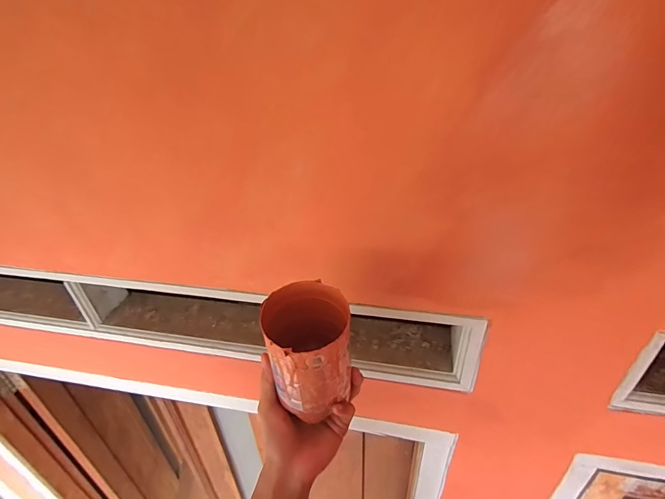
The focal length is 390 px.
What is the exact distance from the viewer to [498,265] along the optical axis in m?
0.441

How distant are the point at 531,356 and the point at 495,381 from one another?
8.0 centimetres

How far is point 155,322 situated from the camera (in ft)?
2.280

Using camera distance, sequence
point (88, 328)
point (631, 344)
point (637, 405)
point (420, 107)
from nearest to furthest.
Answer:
point (420, 107) → point (631, 344) → point (637, 405) → point (88, 328)

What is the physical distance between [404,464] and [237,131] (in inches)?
34.98

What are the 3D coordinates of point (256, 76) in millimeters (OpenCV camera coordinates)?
(-72, -164, 364)

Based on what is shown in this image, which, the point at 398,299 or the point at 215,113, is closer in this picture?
the point at 215,113

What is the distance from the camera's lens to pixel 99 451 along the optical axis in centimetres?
174.3

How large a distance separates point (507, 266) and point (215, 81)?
0.366 meters

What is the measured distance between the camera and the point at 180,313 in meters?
0.697

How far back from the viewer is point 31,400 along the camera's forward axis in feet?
3.957

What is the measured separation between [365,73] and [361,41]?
0.087 feet

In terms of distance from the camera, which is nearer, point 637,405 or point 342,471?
point 637,405

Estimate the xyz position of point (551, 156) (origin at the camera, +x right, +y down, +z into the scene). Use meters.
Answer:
(0.202, -0.086, 0.364)

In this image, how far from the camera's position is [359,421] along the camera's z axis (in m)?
0.695

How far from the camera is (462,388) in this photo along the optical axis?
57.5 cm

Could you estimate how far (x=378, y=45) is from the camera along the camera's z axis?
338mm

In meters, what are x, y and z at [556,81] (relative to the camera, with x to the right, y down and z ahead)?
(0.186, -0.140, 0.329)

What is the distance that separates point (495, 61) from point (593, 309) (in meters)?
0.320

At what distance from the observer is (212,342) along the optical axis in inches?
26.02

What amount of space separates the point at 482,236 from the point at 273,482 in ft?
1.123

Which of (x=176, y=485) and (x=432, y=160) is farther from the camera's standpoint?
(x=176, y=485)

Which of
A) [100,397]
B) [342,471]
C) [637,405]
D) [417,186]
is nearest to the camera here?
[417,186]
